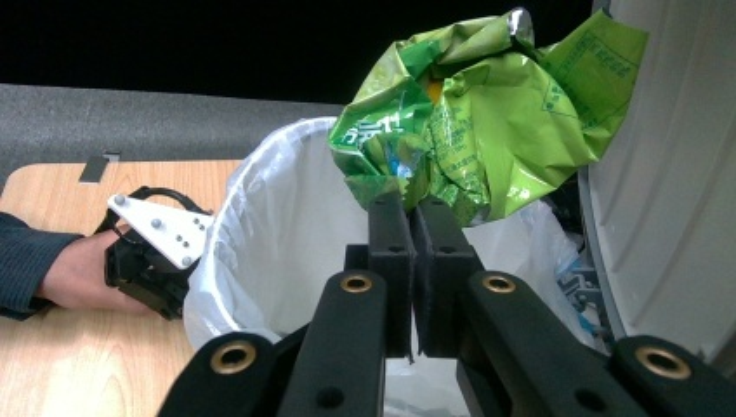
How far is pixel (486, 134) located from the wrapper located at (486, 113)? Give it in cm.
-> 0.8cm
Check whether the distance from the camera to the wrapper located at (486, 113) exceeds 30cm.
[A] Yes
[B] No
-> [B] No
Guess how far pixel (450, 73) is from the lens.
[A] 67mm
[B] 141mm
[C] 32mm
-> [B] 141mm
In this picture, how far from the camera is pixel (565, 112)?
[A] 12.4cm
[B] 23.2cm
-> [A] 12.4cm
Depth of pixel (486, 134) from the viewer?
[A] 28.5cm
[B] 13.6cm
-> [B] 13.6cm
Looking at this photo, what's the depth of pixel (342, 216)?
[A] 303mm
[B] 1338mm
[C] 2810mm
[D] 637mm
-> [A] 303mm
